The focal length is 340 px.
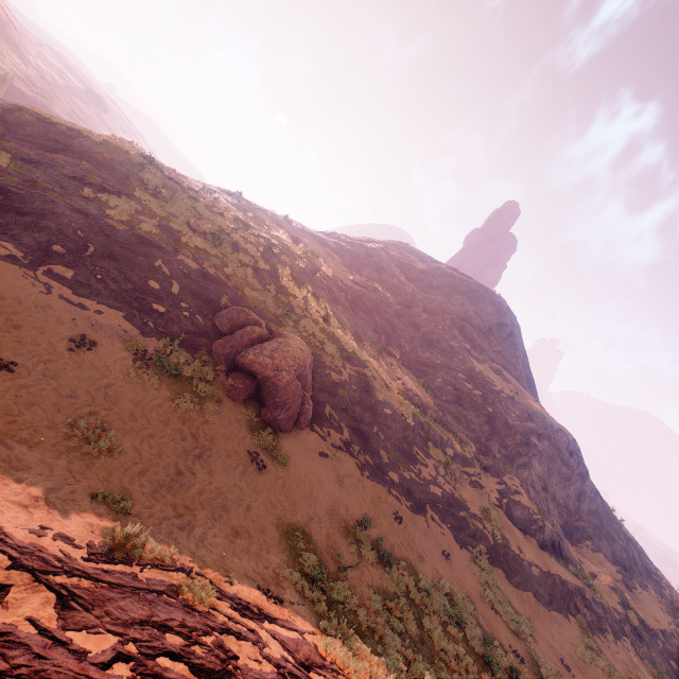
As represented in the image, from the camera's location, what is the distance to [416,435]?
63.2 ft

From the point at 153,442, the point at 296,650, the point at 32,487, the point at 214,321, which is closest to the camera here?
the point at 296,650

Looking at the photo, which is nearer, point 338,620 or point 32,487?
point 32,487

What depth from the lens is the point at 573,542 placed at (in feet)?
89.1

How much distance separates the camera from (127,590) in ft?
13.8

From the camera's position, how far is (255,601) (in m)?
5.84

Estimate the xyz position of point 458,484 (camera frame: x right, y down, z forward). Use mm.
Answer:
(6658, 8078, 18938)

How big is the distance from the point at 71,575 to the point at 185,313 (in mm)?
10612

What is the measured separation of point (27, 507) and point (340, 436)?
11.3 metres

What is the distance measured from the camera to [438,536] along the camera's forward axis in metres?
15.2

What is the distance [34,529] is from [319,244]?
35.5 metres

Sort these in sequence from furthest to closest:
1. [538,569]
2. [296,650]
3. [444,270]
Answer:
[444,270] → [538,569] → [296,650]

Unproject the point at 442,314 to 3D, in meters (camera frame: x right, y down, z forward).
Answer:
(11.71, -2.82, 38.44)

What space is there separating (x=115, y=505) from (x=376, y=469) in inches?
445

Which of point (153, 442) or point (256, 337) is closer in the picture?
point (153, 442)

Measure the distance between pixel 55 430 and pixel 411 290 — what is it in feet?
119

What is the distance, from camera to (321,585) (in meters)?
7.76

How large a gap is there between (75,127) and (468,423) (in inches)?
1198

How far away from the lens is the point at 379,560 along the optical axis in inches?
424

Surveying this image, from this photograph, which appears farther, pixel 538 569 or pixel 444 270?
pixel 444 270

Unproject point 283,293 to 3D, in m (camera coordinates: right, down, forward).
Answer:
(-3.38, -2.80, 20.58)

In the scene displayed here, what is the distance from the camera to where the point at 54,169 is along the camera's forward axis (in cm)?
1498

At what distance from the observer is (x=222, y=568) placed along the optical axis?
6.27 meters
